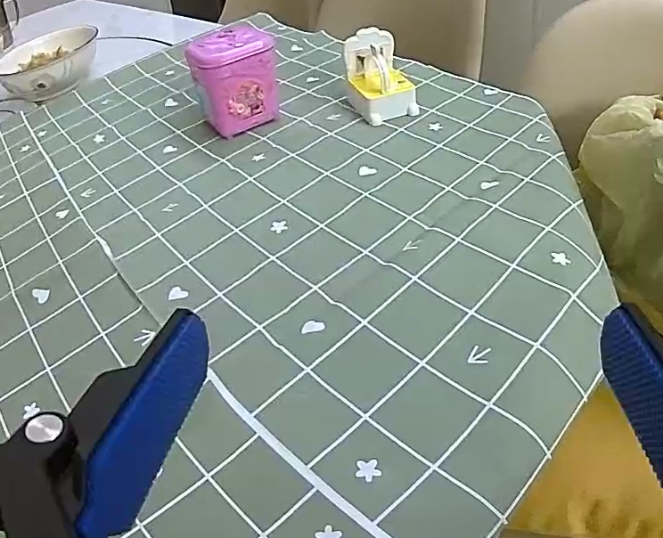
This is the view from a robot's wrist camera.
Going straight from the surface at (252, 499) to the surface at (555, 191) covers 327 mm.
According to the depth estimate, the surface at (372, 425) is 299 mm from the camera.
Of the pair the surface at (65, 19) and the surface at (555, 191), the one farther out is the surface at (65, 19).
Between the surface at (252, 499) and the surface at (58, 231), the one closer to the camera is the surface at (252, 499).
